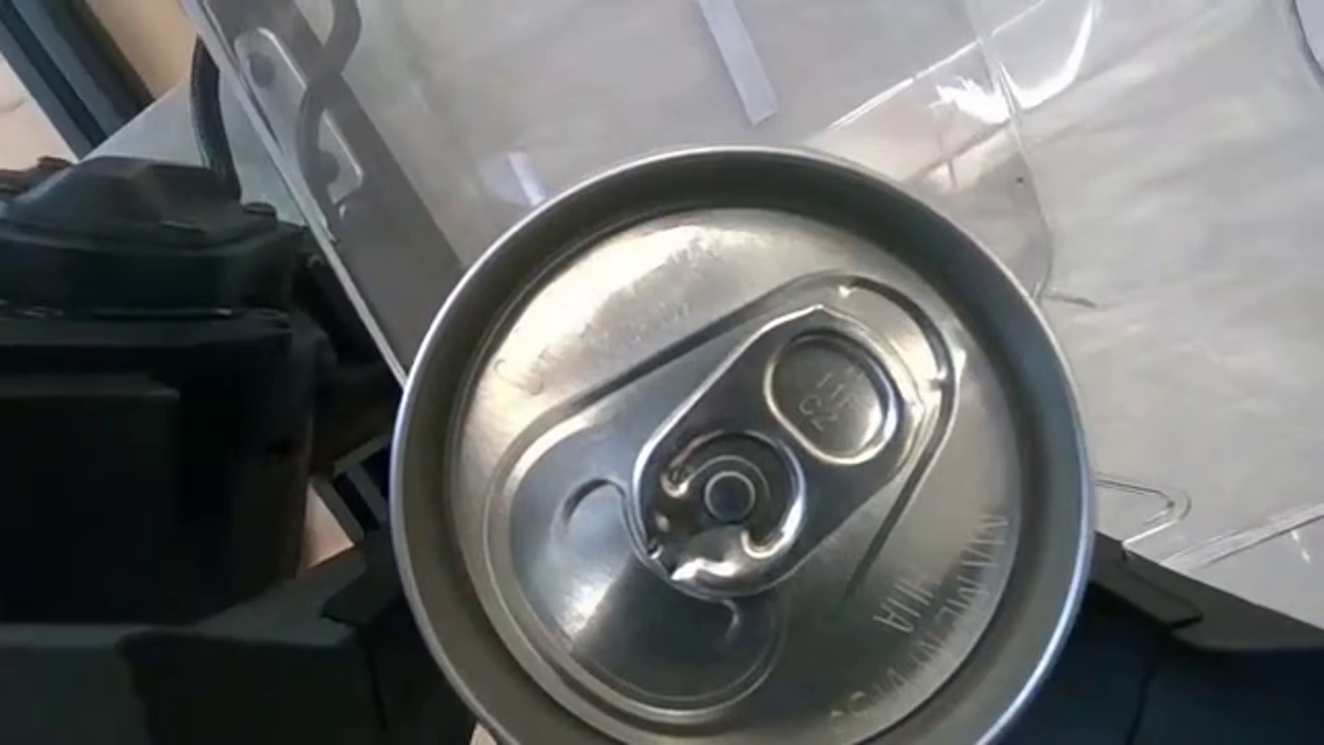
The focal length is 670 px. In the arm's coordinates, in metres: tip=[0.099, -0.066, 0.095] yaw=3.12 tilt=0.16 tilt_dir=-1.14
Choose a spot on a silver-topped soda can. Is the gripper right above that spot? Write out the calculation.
Silver-topped soda can: at (737, 456)
Spot straight below the gripper: (728, 495)
Offset right in the picture ≈ 0.001 m
Offset up in the picture ≈ 0.019 m
Picture right, in the arm's axes = (cos(yaw), sin(yaw)) = (cos(3.12), sin(3.12)) = (-1.000, 0.022)
Picture up, in the arm's axes = (-sin(yaw), cos(yaw)) = (-0.022, -1.000)
Move = offset right × picture right + offset up × picture up = 0.001 × (-1.000, 0.022) + 0.019 × (-0.022, -1.000) = (-0.001, -0.019) m
New position = tip + move = (0.099, -0.066) + (-0.001, -0.019) = (0.098, -0.085) m
Distance to move = √((-0.001)² + (-0.019)²) = 0.019 m
Lined up (within 0.02 m)? 0.019 < 0.02, so yes
